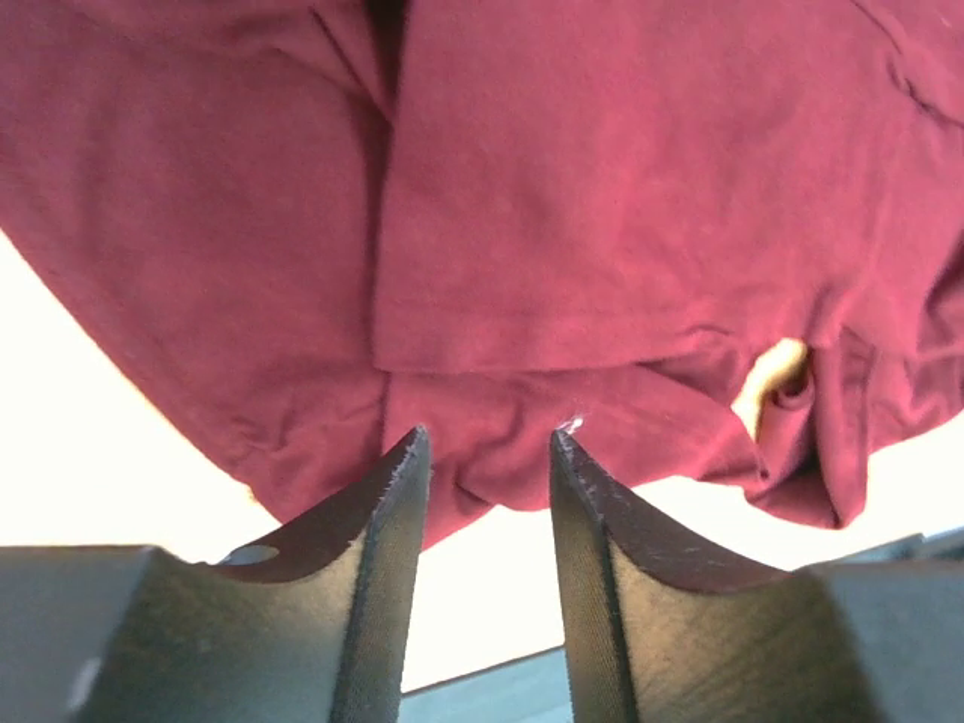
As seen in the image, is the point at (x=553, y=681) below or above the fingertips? below
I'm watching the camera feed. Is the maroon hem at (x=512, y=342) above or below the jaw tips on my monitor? above
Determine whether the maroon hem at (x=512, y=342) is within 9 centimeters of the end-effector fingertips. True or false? true
